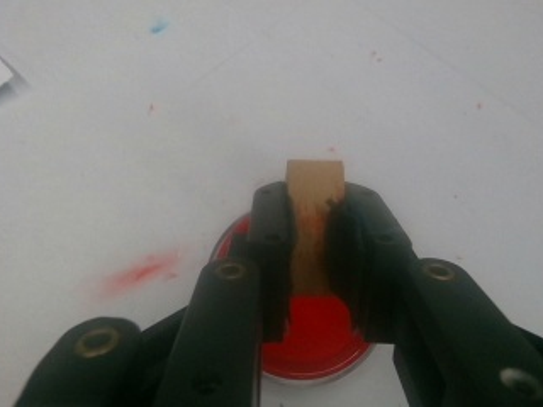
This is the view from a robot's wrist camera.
The surface at (43, 228) sits 6.7 inches from the camera.
Of the two, the surface at (304, 350) and the surface at (253, 31), the farther is the surface at (253, 31).
The z-distance from the camera to the surface at (448, 111) is 8.9 inches.
Ranking the surface at (94, 66) and the surface at (148, 285) by depth, the farther comes out as the surface at (94, 66).
Along the camera's viewing axis, the surface at (277, 207) is 3.7 inches out.
